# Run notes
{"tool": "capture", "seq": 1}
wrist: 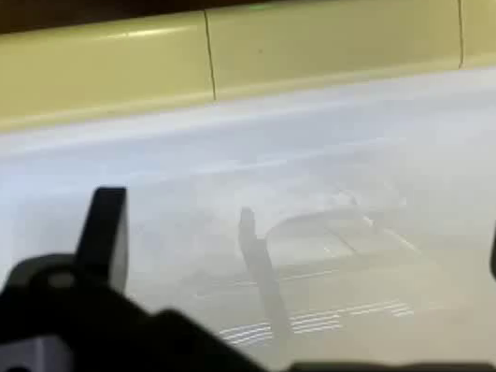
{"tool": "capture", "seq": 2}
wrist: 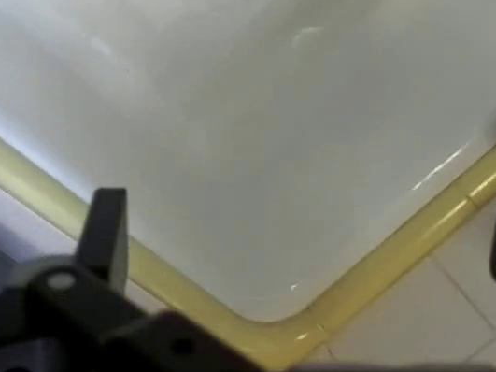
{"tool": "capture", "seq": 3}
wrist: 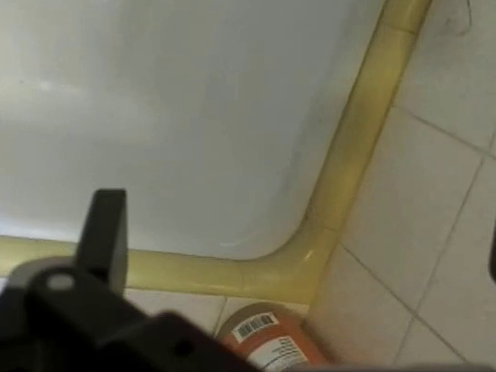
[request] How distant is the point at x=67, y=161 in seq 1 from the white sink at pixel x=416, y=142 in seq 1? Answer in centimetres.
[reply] 30.8 centimeters
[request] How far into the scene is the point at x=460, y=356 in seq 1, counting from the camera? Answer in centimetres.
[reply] 68.9 centimeters
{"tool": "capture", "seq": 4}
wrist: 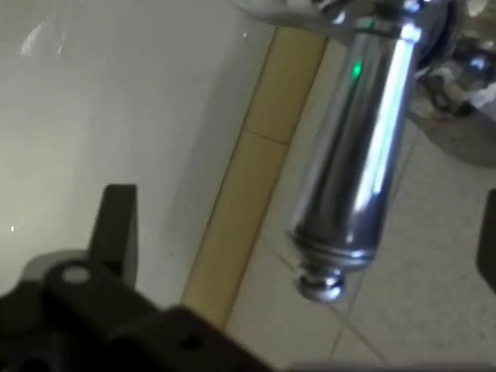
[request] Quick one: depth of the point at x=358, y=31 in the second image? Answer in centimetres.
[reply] 63.3 centimeters
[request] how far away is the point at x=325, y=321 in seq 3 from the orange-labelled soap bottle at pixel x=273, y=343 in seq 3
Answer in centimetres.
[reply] 5.0 centimeters
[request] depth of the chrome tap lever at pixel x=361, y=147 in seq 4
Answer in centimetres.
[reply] 14.7 centimeters
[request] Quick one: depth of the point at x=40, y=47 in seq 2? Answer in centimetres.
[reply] 54.0 centimeters
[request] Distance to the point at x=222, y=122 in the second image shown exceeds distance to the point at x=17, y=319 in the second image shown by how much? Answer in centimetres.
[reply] 53.3 centimeters
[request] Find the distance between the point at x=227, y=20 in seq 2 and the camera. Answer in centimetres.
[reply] 59.8 centimeters
